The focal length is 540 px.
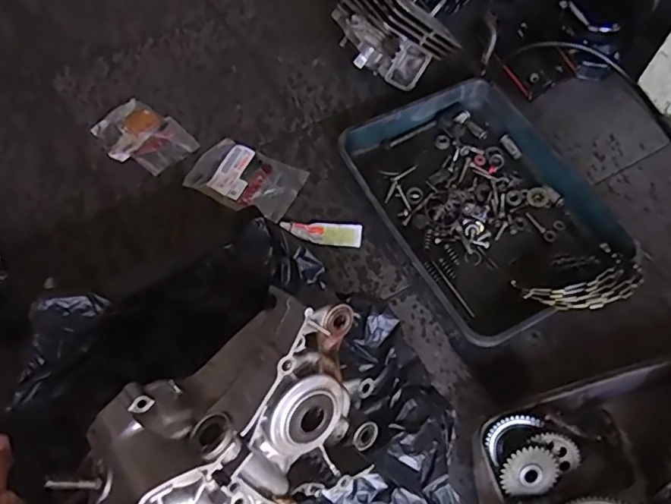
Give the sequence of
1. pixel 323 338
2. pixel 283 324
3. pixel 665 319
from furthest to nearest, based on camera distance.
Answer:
pixel 665 319 → pixel 323 338 → pixel 283 324

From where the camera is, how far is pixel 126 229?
2.364ft

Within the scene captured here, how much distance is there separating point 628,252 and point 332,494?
0.485m

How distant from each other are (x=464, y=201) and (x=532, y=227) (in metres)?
0.099

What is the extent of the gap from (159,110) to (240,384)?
589 millimetres

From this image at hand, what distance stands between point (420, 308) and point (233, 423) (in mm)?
391

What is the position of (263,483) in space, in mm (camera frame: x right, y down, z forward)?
(-48, 156, 366)

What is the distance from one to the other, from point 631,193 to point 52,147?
0.840m

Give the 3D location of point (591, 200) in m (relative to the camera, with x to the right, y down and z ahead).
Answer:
(0.338, -0.069, 0.714)

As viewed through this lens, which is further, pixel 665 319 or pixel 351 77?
pixel 351 77

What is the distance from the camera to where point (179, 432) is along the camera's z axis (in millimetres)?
344

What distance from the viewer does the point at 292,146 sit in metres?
0.799

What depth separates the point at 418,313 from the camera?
683 millimetres

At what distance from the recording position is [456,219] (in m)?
0.727

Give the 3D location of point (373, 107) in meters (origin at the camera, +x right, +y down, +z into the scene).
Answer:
(0.058, -0.225, 0.843)

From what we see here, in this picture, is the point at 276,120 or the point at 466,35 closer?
the point at 276,120

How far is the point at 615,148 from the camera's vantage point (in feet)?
2.657

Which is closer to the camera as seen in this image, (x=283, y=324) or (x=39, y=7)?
(x=283, y=324)

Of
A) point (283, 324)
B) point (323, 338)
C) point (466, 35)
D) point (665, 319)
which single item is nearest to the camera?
point (283, 324)

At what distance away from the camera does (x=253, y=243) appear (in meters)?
0.557

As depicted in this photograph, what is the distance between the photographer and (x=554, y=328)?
680 millimetres

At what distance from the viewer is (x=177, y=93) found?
2.759ft

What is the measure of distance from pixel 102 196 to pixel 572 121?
70.0 centimetres
